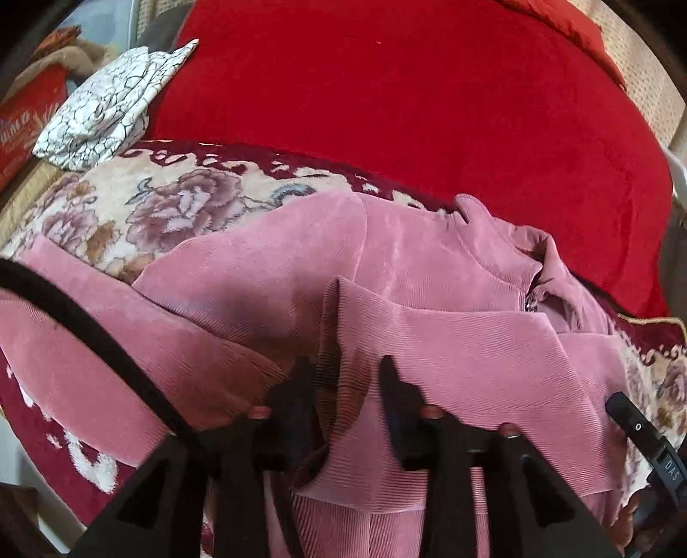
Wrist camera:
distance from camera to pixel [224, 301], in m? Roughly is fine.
0.13
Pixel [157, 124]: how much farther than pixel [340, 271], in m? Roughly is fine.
0.17
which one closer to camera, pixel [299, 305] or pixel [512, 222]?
pixel [299, 305]
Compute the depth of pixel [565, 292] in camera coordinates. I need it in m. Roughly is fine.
0.19
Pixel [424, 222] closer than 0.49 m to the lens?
yes
